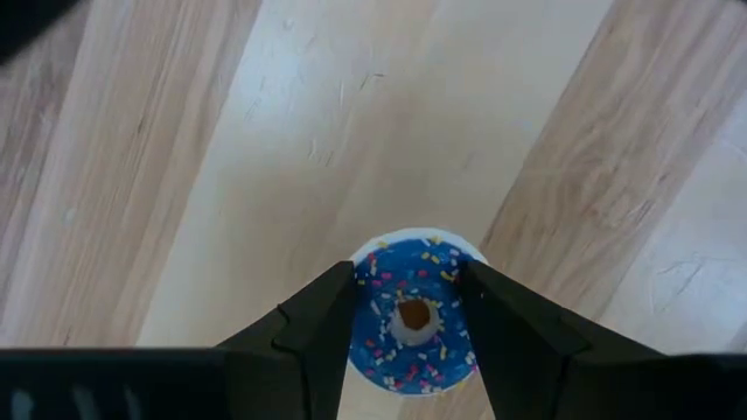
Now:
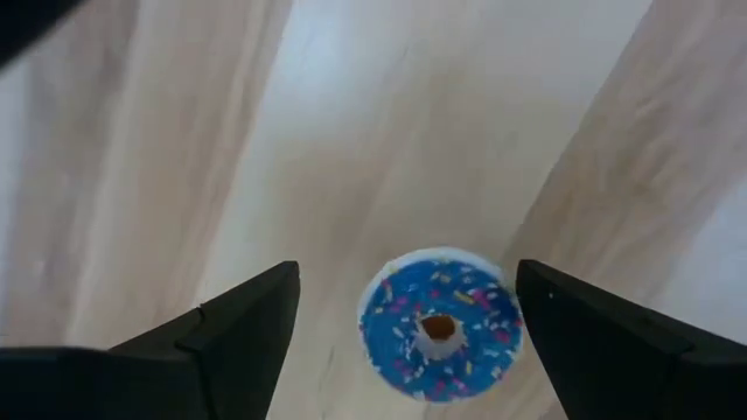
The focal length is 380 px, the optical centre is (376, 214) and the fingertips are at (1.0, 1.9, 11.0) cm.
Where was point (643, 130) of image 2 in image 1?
[587, 157]
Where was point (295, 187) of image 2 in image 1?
[256, 207]
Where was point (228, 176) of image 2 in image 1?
[182, 198]
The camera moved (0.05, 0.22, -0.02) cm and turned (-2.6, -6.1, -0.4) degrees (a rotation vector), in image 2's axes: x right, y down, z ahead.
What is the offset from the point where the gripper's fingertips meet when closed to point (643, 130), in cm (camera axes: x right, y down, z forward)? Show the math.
In image 1: (587, 157)
Lens distortion: small
Corrected for the turn = (587, 157) rotated by (2.6, 6.1, 0.4) degrees = (646, 136)
Parallax in y = 136 - 130 = 6 px, too small to triangulate
Estimated depth ≈ 10.1 cm
Right of the camera = (x - centre x) * depth / focal length = (643 - 376) * 10.1 / 380 = 7.1 cm
Down from the camera = (y - centre y) * depth / focal length = (130 - 214) * 10.1 / 380 = -2.2 cm
From the fingertips = (right, down, depth) - fingertips = (7.1, -2.2, 10.1) - (1.0, 1.9, 11.0) = (6.1, -4.1, -0.9) cm
Between the fingers? no
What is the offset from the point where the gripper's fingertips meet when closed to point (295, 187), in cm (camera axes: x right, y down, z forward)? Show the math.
In image 1: (256, 207)
Lens distortion: small
Corrected for the turn = (256, 207) rotated by (2.6, 6.1, 0.4) degrees = (299, 189)
Parallax in x = 299 - 295 = 4 px, too small to triangulate
Estimated depth ≈ 11.8 cm
Right of the camera = (x - centre x) * depth / focal length = (295 - 376) * 11.8 / 380 = -2.5 cm
Down from the camera = (y - centre y) * depth / focal length = (187 - 214) * 11.8 / 380 = -0.8 cm
From the fingertips = (right, down, depth) - fingertips = (-2.5, -0.8, 11.8) - (1.0, 1.9, 11.0) = (-3.5, -2.7, 0.8) cm
Between the fingers? no
